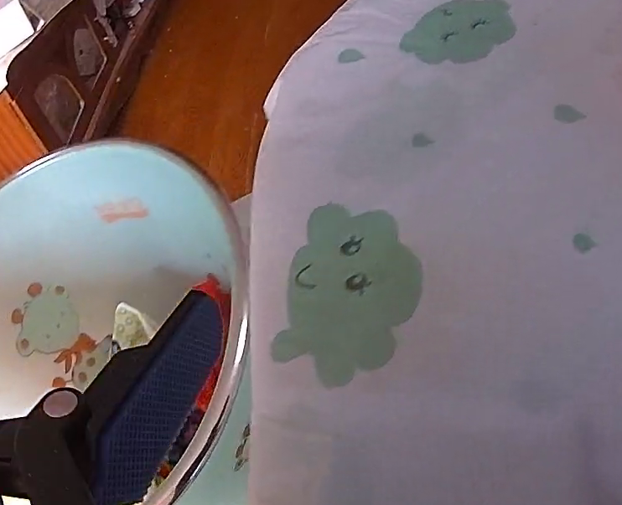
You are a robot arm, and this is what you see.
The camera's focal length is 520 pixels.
**Question:** Judging by depth only, is the spot at pixel (126, 459) nearer to the viewer than the pale blue trash bin at (79, 274)? Return a boolean.
**Answer:** True

**Question:** what is distance between the spot at pixel (340, 131) and the pale blue trash bin at (79, 274)
(Unit: cm)
**Answer:** 22 cm

**Question:** The spot at pixel (201, 102) or the spot at pixel (340, 131), which one's closer?
**Answer:** The spot at pixel (340, 131)

